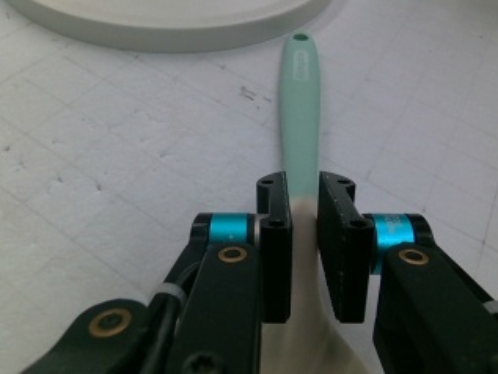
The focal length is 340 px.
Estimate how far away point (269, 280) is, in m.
0.076
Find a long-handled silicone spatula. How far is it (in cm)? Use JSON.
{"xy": [305, 348], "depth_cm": 8.4}
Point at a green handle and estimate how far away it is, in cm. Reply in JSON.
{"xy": [300, 77], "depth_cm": 15.4}
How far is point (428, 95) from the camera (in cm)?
16.5
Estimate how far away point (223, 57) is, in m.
0.164
